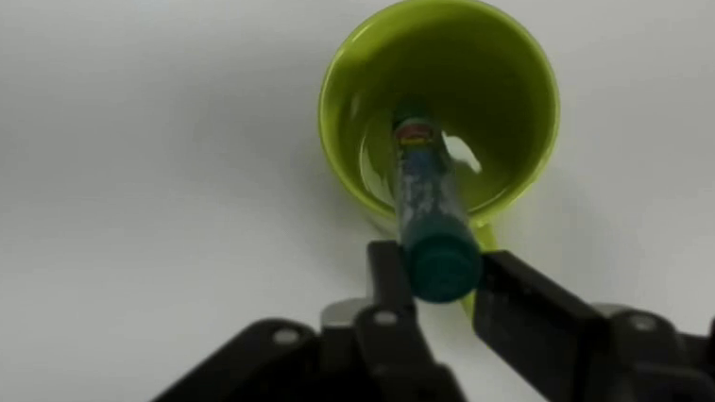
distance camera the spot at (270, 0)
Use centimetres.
Looks like 36.2 centimetres.
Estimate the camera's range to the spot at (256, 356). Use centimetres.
Its depth is about 11.3 centimetres.
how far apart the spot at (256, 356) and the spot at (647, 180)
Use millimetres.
Close to 267 millimetres.
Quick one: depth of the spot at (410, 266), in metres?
It's about 0.159 metres away.
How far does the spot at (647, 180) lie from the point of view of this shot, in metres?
Approximately 0.330 metres.
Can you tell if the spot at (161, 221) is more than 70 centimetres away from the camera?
No
